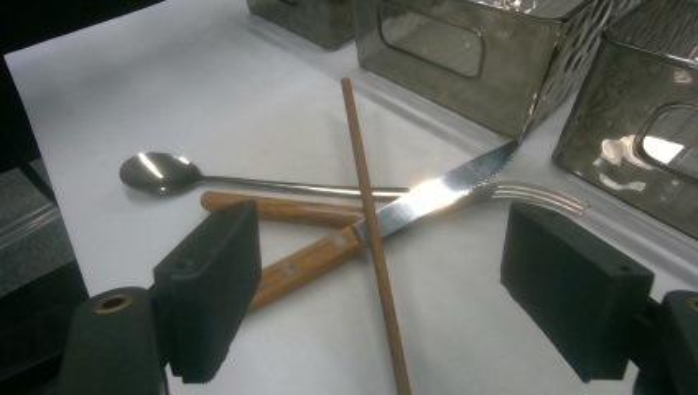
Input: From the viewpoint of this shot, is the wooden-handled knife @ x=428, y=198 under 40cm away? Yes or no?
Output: Yes
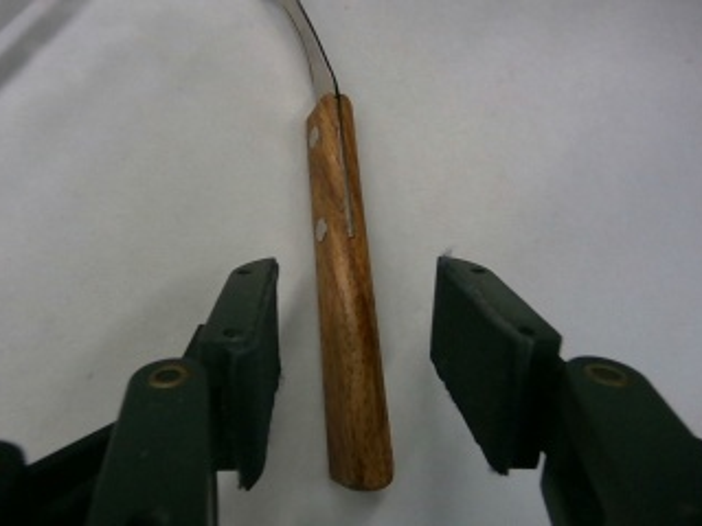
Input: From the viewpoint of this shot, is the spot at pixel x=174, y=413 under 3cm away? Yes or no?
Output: No
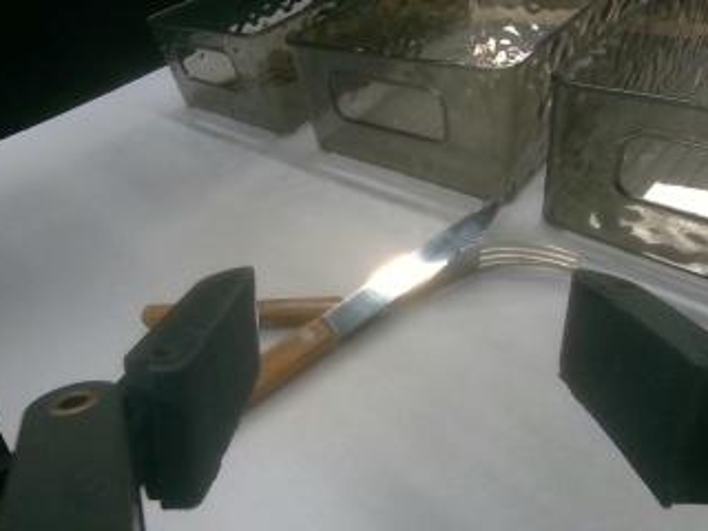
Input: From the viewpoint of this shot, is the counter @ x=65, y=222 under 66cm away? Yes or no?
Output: Yes
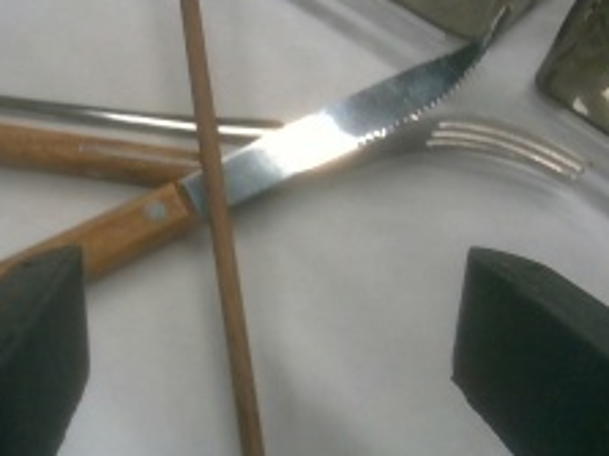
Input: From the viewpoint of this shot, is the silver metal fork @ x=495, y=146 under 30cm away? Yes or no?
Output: Yes
